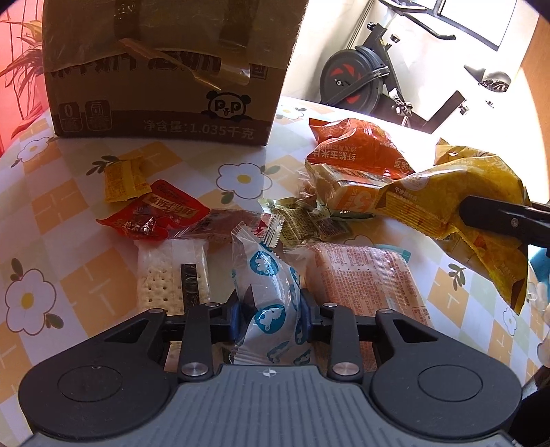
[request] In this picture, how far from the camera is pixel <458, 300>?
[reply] 8.1 in
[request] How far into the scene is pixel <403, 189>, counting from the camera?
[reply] 6.1 in
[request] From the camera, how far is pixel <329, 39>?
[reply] 50.6 in
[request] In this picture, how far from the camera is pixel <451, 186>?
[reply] 5.1 in
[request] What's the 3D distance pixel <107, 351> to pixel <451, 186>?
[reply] 7.4 in
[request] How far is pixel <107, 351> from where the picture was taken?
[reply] 2.4 in
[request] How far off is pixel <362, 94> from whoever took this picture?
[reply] 47.5 in
